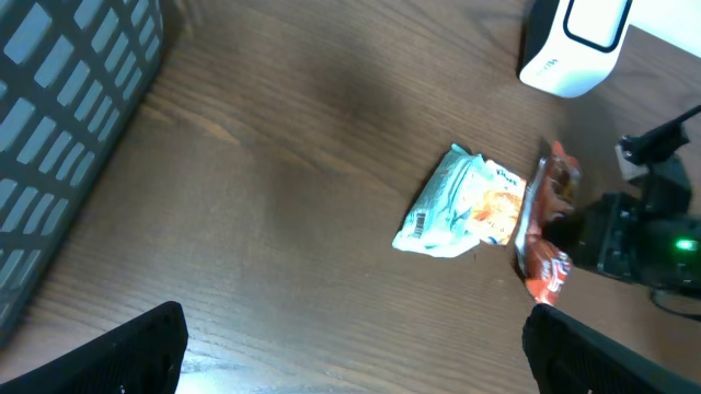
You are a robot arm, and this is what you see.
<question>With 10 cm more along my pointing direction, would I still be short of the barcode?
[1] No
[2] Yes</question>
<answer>2</answer>
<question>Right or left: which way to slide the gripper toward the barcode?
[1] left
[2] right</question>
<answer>2</answer>
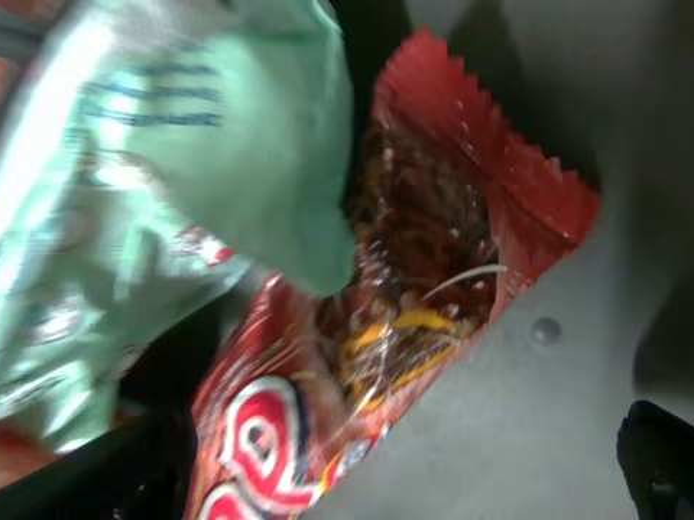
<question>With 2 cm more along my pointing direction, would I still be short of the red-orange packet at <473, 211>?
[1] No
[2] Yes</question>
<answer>1</answer>
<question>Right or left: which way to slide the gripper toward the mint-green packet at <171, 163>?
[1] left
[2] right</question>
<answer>1</answer>
